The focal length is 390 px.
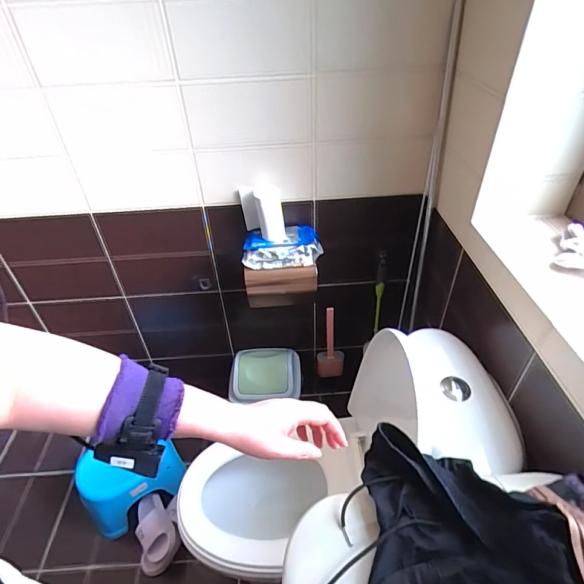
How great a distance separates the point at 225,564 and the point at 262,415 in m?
0.604

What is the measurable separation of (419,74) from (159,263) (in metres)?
0.853

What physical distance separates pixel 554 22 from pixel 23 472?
74.92 inches

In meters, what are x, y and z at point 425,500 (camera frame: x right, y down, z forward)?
(0.169, 0.264, 0.499)

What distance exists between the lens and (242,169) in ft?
3.254

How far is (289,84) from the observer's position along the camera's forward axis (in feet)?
2.912

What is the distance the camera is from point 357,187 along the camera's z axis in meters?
1.046

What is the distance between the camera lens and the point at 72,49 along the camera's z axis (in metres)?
0.917

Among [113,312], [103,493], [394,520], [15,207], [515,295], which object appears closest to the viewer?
[394,520]

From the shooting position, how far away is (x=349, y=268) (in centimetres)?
122.7

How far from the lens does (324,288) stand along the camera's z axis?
1.258 meters

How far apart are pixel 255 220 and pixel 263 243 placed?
0.252ft

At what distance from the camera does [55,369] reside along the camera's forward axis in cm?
37.3

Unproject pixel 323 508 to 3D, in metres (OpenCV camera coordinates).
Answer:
(0.043, 0.291, 0.529)

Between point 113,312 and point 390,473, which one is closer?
point 390,473

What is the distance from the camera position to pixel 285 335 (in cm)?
143.1

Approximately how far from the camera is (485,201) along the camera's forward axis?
30.68 inches

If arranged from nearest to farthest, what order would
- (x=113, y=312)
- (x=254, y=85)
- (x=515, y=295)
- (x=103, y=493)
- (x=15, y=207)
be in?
(x=515, y=295) < (x=254, y=85) < (x=15, y=207) < (x=103, y=493) < (x=113, y=312)

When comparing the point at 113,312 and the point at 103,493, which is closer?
the point at 103,493

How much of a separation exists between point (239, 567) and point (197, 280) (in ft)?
2.492

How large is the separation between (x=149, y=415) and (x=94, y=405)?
0.052 meters

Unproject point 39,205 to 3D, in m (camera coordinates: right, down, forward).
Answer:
(-0.668, -0.230, 1.043)
